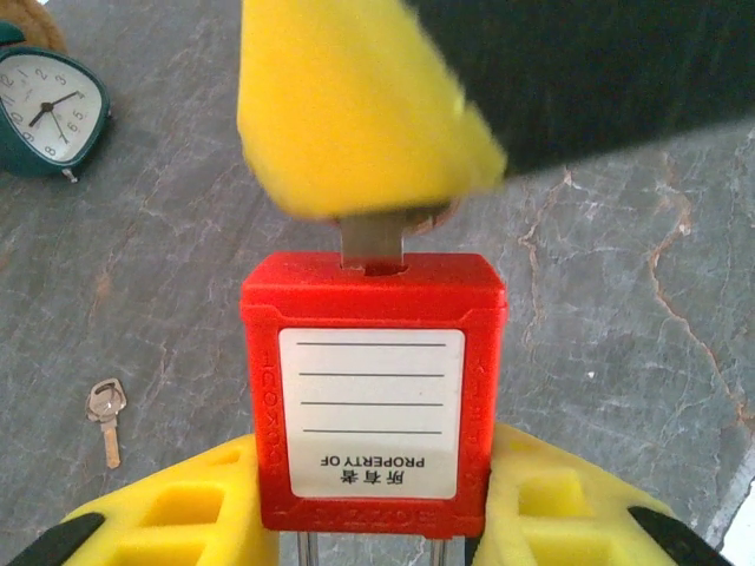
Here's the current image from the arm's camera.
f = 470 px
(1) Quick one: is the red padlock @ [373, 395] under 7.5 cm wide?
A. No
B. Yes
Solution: B.
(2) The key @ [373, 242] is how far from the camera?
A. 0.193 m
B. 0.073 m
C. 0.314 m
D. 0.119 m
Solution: B.
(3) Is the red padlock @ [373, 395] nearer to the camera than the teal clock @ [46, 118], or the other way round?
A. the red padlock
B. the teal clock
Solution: A.
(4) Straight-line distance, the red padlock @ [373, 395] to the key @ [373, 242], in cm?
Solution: 2.4 cm
